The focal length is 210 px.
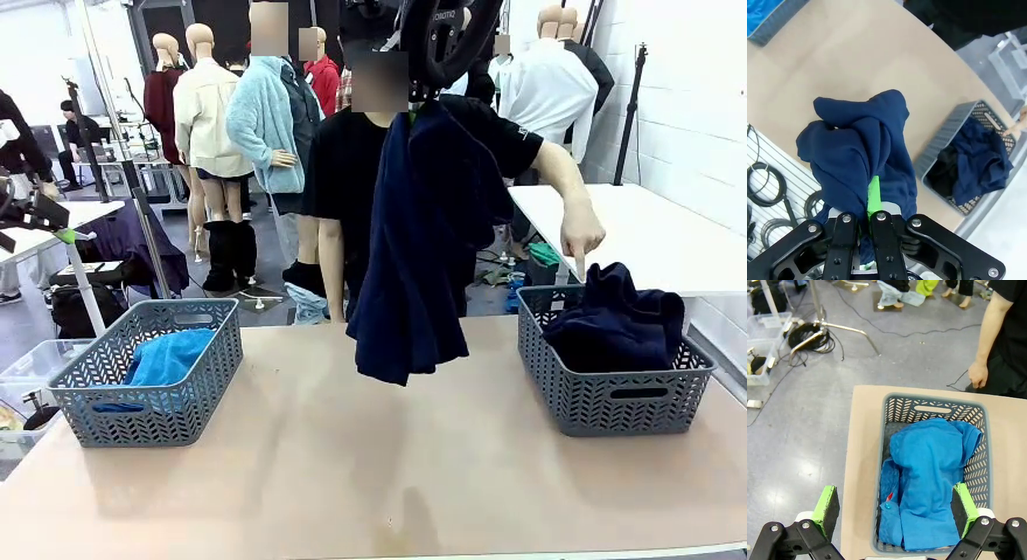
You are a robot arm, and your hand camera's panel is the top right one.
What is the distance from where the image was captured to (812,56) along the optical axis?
56.8 centimetres

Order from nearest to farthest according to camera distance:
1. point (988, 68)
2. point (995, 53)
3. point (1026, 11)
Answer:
point (1026, 11), point (995, 53), point (988, 68)

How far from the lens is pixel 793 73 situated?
0.56 metres

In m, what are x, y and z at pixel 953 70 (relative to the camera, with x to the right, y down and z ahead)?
(0.223, -0.229, 0.663)

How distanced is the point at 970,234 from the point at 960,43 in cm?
165.8

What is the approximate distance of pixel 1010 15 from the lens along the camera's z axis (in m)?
0.49

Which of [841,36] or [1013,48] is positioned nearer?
[841,36]

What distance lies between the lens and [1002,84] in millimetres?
1716

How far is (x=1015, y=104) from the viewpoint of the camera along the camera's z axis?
5.818 ft

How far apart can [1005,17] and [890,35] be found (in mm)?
377

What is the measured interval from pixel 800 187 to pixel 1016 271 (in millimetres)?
1533

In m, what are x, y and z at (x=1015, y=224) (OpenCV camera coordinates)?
(1.069, 0.677, 1.437)

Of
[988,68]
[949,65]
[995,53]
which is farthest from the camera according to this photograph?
[988,68]

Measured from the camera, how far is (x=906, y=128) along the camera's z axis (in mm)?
653

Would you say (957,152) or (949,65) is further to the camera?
(949,65)

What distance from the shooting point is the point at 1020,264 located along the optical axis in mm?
1134

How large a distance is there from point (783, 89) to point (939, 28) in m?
0.63

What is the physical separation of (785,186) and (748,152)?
198 millimetres

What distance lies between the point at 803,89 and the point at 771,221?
21.71 inches

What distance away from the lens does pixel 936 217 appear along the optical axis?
0.71 m

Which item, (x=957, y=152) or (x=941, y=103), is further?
(x=941, y=103)

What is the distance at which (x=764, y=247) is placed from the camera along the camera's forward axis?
2.376ft

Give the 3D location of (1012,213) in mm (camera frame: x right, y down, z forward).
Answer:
(1093, 613, 1535)
